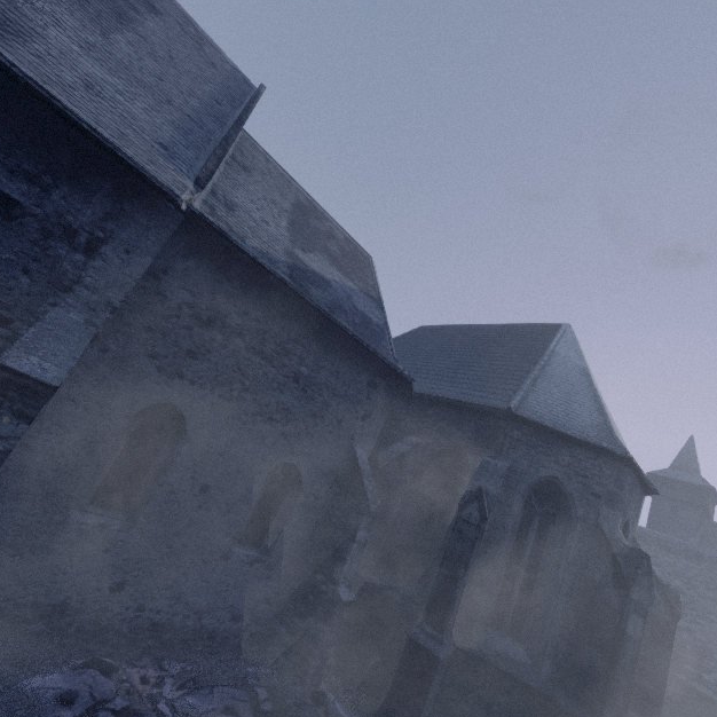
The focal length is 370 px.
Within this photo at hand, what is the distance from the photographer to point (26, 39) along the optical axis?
511 centimetres

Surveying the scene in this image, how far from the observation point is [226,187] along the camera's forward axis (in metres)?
7.84

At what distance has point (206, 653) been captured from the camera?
7.18 metres

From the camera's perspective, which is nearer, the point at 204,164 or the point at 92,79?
the point at 92,79

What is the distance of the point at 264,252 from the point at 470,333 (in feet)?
33.1

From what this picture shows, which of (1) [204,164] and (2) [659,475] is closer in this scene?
(1) [204,164]

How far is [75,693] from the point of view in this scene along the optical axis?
486cm

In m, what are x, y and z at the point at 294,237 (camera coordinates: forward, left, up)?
(9.24, 1.61, 3.06)

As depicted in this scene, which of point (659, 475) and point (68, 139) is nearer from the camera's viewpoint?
point (68, 139)

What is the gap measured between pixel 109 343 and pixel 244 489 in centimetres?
374

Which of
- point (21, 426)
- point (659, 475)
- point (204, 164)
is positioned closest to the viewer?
point (21, 426)

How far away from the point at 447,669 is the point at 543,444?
5.26 m

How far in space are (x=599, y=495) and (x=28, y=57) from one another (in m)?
12.9

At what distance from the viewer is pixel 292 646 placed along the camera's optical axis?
7.62m

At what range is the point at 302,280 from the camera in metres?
8.25

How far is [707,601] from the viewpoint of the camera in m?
17.4

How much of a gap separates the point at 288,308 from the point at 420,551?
278 inches

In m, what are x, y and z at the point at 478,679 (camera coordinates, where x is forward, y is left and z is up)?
(7.44, -2.42, -6.47)

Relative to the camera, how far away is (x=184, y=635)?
6.94 m

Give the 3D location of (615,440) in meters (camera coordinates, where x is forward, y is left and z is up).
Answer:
(9.18, -6.43, -2.04)

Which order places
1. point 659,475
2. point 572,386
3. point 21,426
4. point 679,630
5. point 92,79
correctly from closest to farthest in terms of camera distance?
point 21,426, point 92,79, point 572,386, point 679,630, point 659,475

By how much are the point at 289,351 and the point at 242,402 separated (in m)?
1.46

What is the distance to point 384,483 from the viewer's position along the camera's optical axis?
998 centimetres
